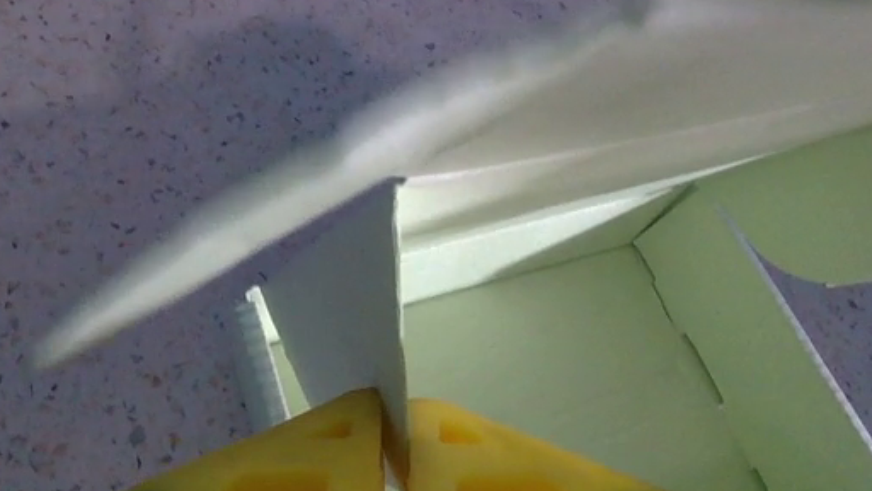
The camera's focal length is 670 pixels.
Is the gripper more to the left than the paper box near (559,277) is?
A) No
B) Yes
B
how far forward must the claw go to be level with the paper box near (559,277)
A) 123 mm
B) 941 mm
C) 242 mm
D) 477 mm
A
